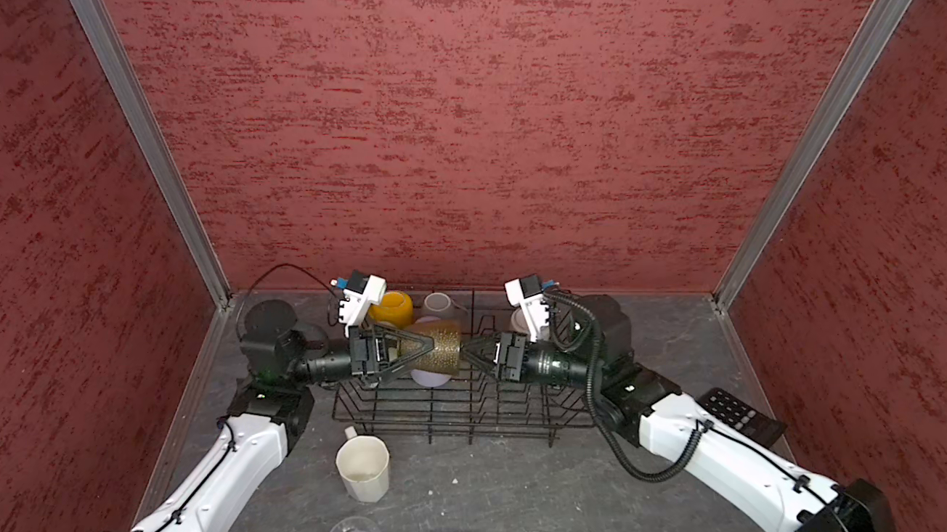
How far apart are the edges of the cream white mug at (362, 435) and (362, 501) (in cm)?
10.7
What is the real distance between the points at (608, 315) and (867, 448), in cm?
58.4
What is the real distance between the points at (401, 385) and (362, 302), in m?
0.400
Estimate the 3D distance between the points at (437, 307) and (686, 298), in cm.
61.9
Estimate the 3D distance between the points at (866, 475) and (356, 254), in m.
1.036
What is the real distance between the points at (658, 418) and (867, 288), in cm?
56.4
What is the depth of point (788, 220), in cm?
106.2
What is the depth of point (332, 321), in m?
0.698
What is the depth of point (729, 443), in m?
0.523
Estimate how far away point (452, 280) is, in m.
1.252
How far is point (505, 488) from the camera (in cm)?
93.6
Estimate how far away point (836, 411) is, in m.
0.922
